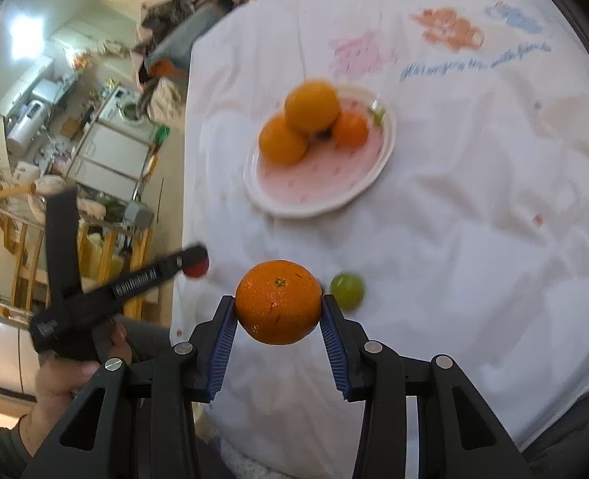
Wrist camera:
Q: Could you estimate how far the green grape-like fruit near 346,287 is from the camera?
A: 19.7 centimetres
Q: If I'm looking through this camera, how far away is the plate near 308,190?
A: 27.7 centimetres
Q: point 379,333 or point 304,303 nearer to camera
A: point 304,303
